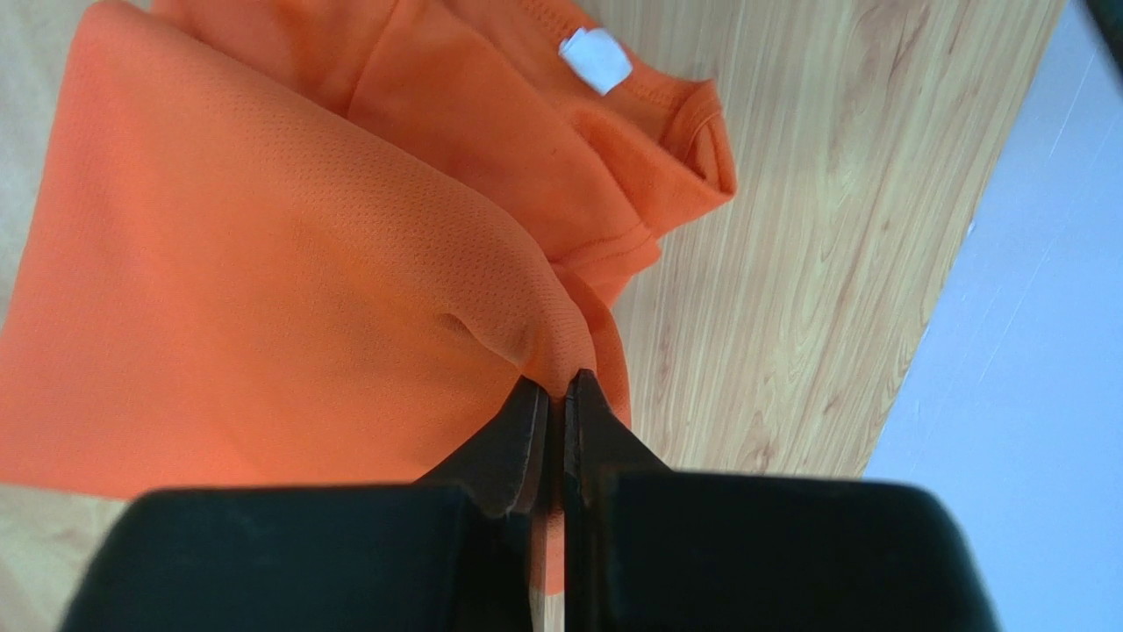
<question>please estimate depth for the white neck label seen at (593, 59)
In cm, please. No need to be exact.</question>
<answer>21 centimeters.</answer>
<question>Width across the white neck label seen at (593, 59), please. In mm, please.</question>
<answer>26 millimeters.</answer>
